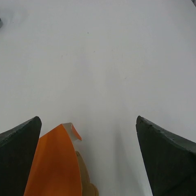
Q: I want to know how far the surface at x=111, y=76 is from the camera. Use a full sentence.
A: In camera coordinates, the surface at x=111, y=76 has a depth of 26.3 cm.
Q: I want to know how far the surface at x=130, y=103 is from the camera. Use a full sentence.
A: In camera coordinates, the surface at x=130, y=103 has a depth of 23.5 cm.
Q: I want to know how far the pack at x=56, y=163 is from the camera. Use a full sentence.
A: In camera coordinates, the pack at x=56, y=163 has a depth of 13.7 cm.
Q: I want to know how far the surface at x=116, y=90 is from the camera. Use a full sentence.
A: In camera coordinates, the surface at x=116, y=90 has a depth of 24.8 cm.
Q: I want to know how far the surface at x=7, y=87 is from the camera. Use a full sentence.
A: In camera coordinates, the surface at x=7, y=87 has a depth of 25.8 cm.
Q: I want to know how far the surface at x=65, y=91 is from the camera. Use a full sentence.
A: In camera coordinates, the surface at x=65, y=91 has a depth of 25.0 cm.
